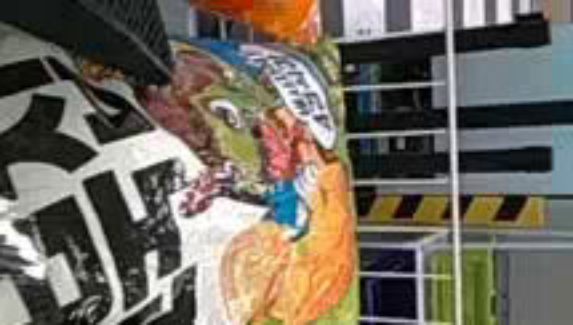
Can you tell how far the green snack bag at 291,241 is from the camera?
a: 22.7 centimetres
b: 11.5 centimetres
a
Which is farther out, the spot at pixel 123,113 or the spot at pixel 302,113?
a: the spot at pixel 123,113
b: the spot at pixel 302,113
b
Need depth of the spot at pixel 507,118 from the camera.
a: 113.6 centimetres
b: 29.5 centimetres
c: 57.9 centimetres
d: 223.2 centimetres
a
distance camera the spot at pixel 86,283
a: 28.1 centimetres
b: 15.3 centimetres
b
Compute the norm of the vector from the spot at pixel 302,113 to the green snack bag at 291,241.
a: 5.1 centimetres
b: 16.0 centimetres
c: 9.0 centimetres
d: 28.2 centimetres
a
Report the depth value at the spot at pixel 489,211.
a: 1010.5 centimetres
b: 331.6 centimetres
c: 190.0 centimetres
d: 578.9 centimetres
c
